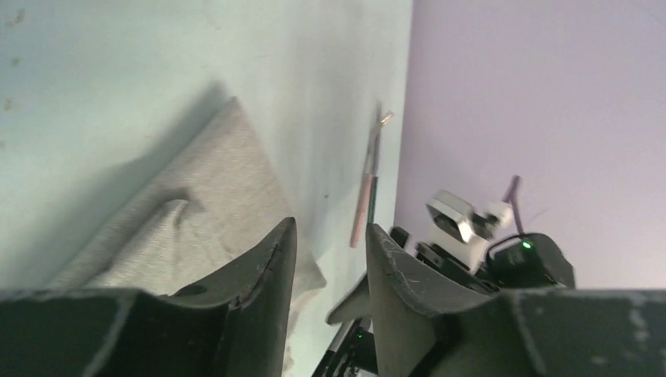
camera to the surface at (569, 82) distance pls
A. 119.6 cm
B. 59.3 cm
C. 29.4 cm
B
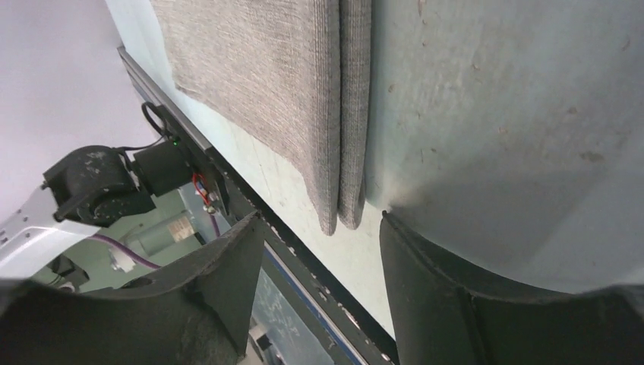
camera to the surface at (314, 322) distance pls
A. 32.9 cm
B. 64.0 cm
A
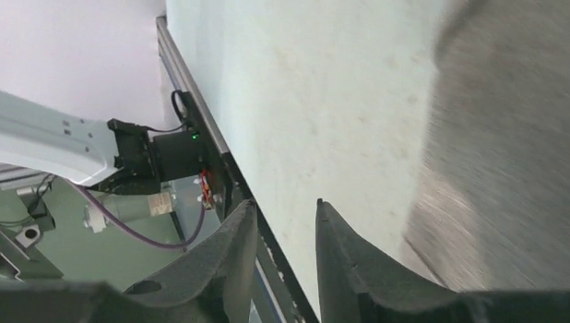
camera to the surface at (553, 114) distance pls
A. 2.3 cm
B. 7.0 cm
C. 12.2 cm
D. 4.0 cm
C
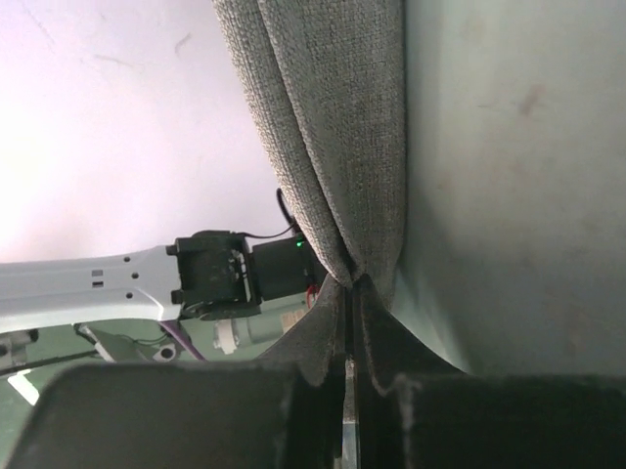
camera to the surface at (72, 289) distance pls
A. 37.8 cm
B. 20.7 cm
A
